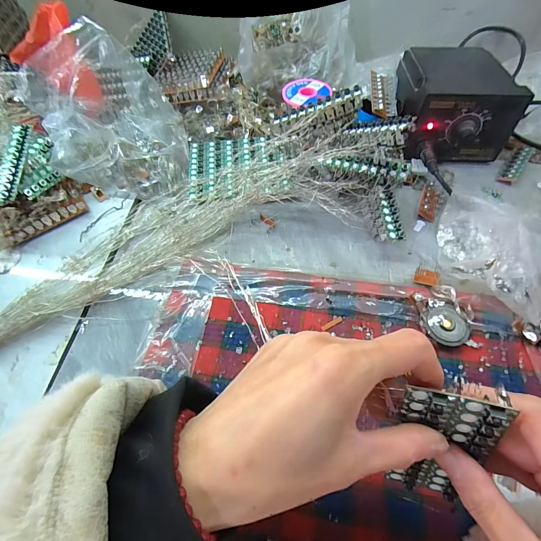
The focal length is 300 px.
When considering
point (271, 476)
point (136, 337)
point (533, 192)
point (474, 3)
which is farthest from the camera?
point (474, 3)

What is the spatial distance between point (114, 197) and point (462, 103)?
0.410 m

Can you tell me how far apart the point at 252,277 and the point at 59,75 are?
11.86 inches

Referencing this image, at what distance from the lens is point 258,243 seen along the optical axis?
332mm

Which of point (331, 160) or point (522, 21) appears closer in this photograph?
point (331, 160)

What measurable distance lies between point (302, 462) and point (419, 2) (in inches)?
23.74

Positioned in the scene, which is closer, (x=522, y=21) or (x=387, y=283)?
(x=387, y=283)

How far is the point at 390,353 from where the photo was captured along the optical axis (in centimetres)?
12.8

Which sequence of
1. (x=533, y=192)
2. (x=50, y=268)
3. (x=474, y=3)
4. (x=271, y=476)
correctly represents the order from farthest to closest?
(x=474, y=3), (x=533, y=192), (x=50, y=268), (x=271, y=476)

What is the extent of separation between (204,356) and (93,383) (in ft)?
0.397

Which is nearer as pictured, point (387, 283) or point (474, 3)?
point (387, 283)

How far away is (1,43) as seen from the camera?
0.439 metres

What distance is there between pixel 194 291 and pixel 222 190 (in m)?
0.127

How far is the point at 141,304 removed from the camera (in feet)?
0.978

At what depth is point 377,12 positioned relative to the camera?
1.518ft

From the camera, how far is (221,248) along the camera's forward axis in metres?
0.328

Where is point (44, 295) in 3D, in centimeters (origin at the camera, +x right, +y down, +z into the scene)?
(-21.8, 2.4, 29.2)

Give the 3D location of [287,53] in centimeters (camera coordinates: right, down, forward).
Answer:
(2.4, -30.4, 42.4)

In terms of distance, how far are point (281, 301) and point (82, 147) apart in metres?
0.301

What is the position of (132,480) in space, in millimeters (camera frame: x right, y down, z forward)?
(-54, 82, 119)

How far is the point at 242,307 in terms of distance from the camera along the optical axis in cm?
28.9

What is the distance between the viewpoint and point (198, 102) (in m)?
0.447

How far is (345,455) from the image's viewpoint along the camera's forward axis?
0.123 meters
